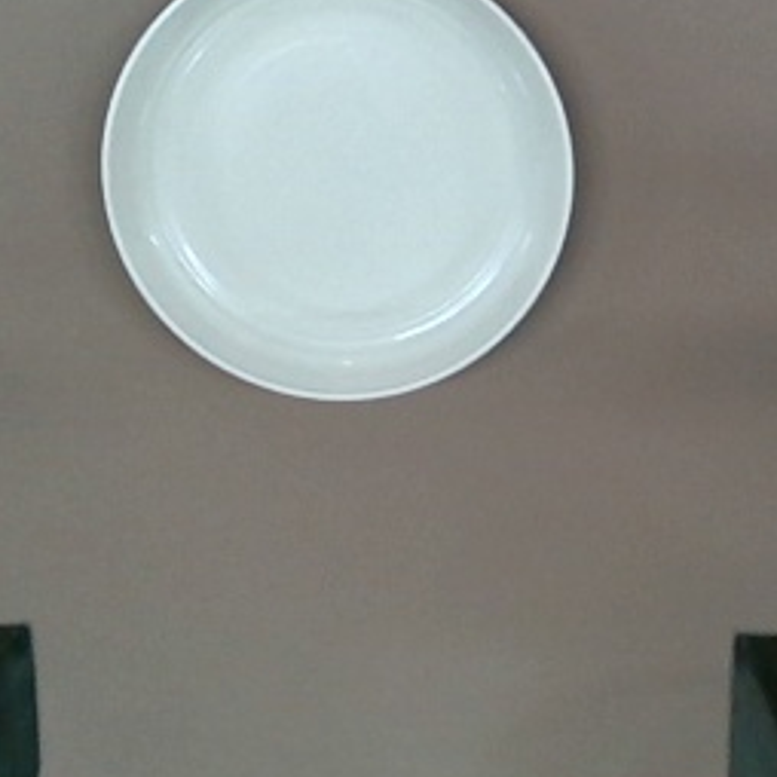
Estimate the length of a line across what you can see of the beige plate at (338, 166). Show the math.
Actual size ≈ 20.0 cm
Edges: (102, 171), (573, 171)
Size in pixels = 573 − 102 = 471 px
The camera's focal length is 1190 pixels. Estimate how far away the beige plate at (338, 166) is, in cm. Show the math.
Distance = focal length × actual size ÷ size in pixels = 1190 × 20.0 ÷ 471 = 50.5 cm
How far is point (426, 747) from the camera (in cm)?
60.3
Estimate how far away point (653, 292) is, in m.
0.54
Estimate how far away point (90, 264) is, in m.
0.54
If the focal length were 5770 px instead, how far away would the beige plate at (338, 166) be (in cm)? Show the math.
Distance = focal length × actual size ÷ size in pixels = 5770 × 20.0 ÷ 471 = 245.0 cm
